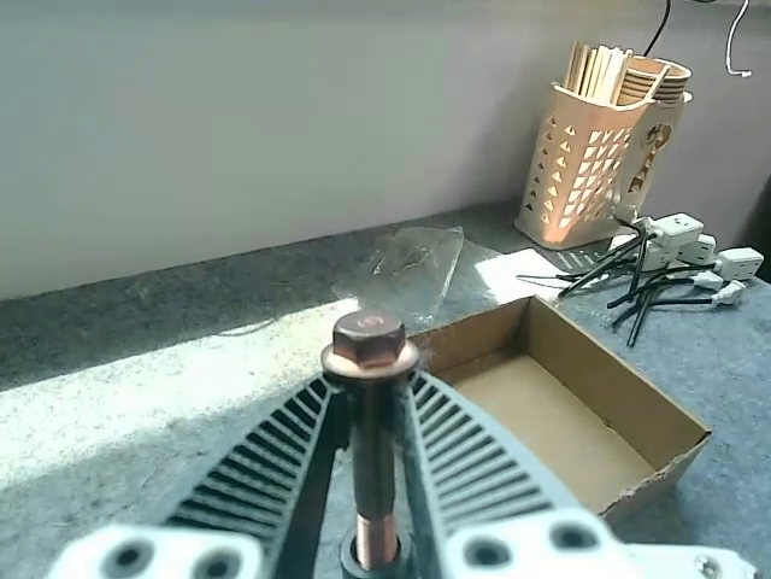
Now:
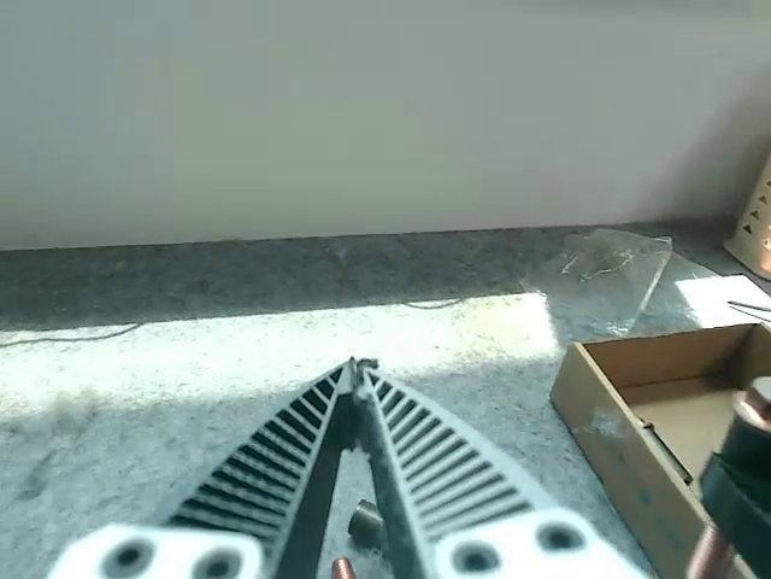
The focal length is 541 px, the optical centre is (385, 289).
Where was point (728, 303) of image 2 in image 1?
[517, 277]
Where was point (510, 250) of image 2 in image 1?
[323, 259]
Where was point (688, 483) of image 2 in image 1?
hidden
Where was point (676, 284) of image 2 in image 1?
[474, 266]
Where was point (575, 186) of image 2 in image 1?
[375, 189]
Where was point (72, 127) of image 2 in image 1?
out of view
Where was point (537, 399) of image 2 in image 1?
hidden
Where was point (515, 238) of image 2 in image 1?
[327, 246]
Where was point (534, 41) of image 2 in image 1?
[302, 58]
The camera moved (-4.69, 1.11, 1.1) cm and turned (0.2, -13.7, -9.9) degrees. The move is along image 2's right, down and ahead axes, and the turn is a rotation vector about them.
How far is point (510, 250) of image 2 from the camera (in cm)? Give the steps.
Match in image 1: (323, 259)
Lens distortion: small
Without the rotation = (323, 259) rotated by (-0.2, 13.7, 9.9) degrees = (458, 262)
Disparity in x = 458 − 510 = -52 px
Pixels from centre = 458 − 385 = 73 px
Depth = (focal length × move right − pixels from centre × move ahead) ÷ disparity = (541 × (-4.69) − 73 × 1.1) ÷ (-52) = (-2537.29 − 80.3) ÷ (-52) = -2617.59 ÷ (-52) = 50.3 cm
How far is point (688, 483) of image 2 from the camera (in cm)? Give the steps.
Match in image 1: hidden, so can't triangulate
Depth by eye ≈ 30.7 cm
